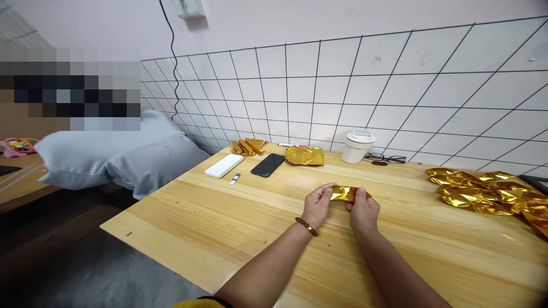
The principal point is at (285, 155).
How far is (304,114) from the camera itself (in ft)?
1.74

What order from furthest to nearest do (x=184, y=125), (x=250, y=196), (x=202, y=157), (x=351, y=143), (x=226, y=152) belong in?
(x=184, y=125), (x=202, y=157), (x=226, y=152), (x=351, y=143), (x=250, y=196)

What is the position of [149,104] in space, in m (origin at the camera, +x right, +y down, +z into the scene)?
(-0.835, -0.413, 0.832)

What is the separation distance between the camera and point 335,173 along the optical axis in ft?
1.61

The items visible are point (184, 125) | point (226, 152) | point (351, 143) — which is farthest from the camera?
point (184, 125)

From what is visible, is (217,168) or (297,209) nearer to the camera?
(297,209)

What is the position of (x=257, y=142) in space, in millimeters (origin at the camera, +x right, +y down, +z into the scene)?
(-145, -91, 712)

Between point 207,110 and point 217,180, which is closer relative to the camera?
point 217,180

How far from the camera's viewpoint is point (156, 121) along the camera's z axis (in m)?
0.58

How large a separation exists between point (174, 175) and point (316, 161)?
64.5cm

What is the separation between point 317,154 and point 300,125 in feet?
0.60

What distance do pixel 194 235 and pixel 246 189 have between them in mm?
181

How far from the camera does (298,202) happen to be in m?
0.39

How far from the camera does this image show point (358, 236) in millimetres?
279

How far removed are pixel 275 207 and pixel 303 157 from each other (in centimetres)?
27.3

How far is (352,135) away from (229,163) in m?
0.47

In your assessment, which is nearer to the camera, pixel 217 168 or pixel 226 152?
pixel 217 168

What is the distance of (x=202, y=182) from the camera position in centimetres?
47.4

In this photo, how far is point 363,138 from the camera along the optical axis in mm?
448

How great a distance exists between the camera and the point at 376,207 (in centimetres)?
29.9

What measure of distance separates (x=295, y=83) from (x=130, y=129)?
2.491ft

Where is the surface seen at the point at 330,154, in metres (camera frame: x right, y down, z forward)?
(0.200, -0.004, 0.597)

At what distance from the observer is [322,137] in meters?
0.58
